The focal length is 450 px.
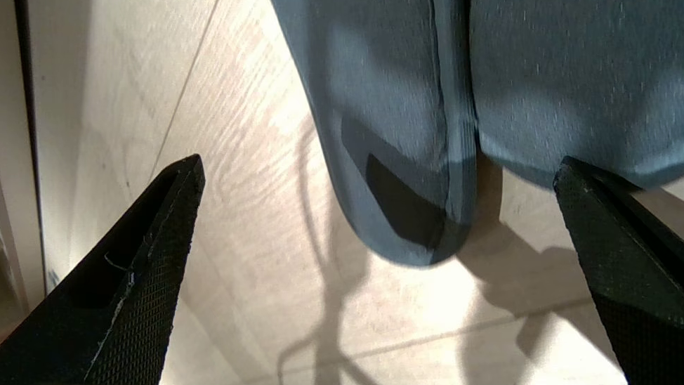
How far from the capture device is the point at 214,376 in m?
0.472

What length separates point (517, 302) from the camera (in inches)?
6.21

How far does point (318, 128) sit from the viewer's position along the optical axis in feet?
0.615

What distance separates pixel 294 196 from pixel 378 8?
11.4 centimetres

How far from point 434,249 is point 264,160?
11.4cm

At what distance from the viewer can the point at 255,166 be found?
9.96 inches

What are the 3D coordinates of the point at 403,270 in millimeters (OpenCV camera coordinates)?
(26, 34, 195)

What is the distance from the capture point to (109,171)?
47.7 cm

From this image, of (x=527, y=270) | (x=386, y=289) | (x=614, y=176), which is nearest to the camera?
(x=614, y=176)

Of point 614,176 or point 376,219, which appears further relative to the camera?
point 376,219

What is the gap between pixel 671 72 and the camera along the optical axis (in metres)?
0.101

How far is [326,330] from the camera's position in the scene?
0.264 m

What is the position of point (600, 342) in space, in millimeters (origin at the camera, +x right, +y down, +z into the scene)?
(81, 47, 141)

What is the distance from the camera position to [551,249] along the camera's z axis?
14.1 cm

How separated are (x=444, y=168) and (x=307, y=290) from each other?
139 mm

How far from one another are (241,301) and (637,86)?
0.298 meters

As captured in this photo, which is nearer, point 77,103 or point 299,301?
point 299,301

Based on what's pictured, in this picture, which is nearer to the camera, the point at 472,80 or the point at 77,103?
the point at 472,80

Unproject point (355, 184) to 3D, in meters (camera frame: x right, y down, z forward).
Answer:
(0.005, -0.003, 0.180)

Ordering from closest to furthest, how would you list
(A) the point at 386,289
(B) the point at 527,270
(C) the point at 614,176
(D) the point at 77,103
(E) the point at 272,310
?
(C) the point at 614,176
(B) the point at 527,270
(A) the point at 386,289
(E) the point at 272,310
(D) the point at 77,103

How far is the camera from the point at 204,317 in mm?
424

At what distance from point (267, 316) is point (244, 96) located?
0.523 ft

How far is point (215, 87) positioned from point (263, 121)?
0.045 meters
